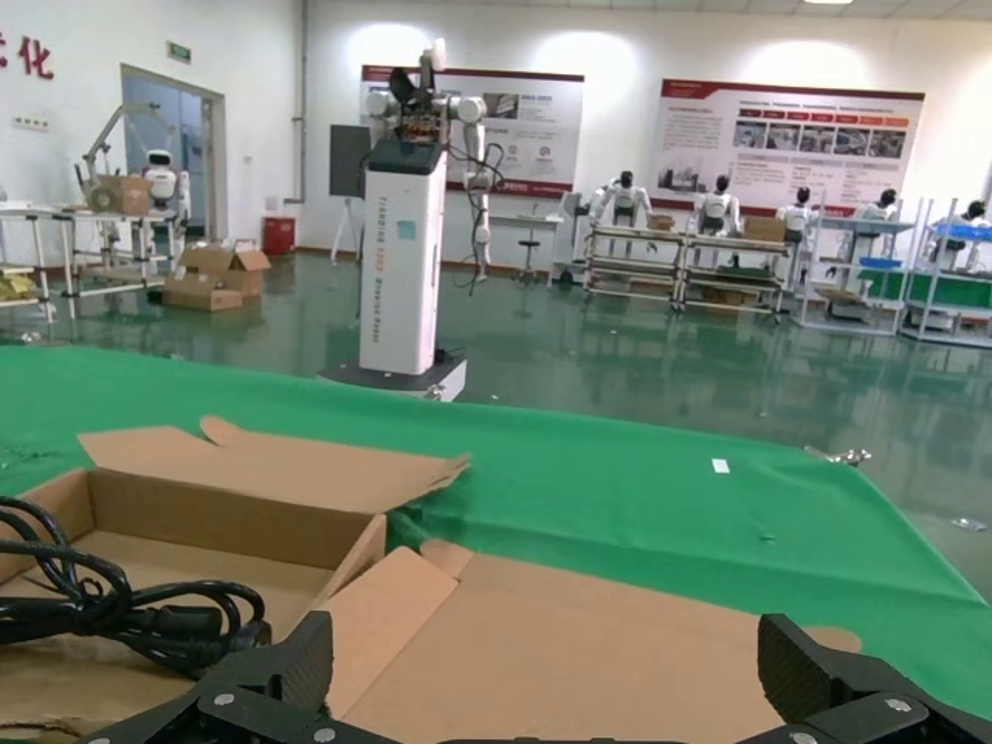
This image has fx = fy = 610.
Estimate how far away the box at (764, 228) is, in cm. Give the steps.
Physical span ≈ 35.3 cm
Edge pixels: (746, 226), (784, 231)
Span in pixels = √((784 - 746)² + (231 - 226)²) = 38 px
Depth = focal length × physical span / span in pixels = 610 × 35.3 / 38 = 566.7 cm
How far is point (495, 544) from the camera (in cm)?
51.3
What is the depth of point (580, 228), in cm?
633.5
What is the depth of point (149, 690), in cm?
34.2
